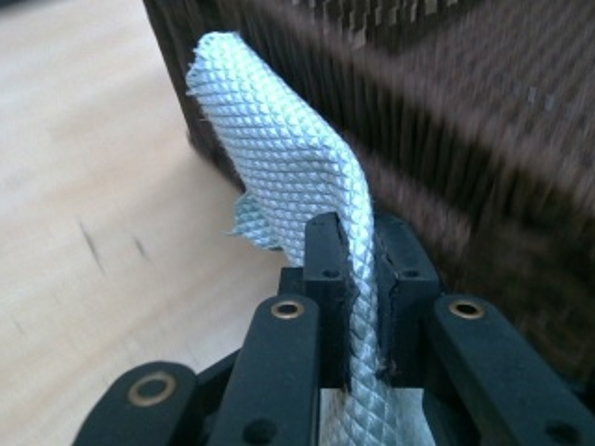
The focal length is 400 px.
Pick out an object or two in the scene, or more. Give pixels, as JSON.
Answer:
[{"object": "silver mesh strip", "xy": [290, 177]}]

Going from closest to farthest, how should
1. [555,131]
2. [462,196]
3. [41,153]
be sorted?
[462,196]
[555,131]
[41,153]

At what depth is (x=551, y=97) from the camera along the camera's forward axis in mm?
254

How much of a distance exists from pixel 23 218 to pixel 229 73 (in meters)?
0.178

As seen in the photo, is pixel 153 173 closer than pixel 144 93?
Yes

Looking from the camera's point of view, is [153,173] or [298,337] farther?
[153,173]

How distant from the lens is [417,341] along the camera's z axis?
7.8cm

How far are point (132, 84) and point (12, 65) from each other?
10.4cm

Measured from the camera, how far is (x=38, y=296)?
0.200 meters

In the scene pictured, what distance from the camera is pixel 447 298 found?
0.241 feet

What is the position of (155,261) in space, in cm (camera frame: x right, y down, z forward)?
(-7.3, 2.0, 20.8)

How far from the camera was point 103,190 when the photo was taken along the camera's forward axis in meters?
0.237

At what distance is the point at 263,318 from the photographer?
69 mm

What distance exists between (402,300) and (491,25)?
31.0 centimetres

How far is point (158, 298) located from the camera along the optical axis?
19.6 centimetres

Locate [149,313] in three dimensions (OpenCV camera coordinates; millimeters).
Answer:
(-70, 43, 192)

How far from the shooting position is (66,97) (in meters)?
0.288

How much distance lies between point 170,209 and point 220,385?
0.172 m
